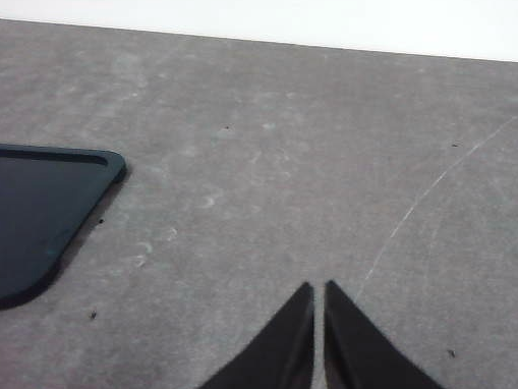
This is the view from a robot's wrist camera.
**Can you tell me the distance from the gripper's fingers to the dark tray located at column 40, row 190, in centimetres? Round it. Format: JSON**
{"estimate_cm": 29}

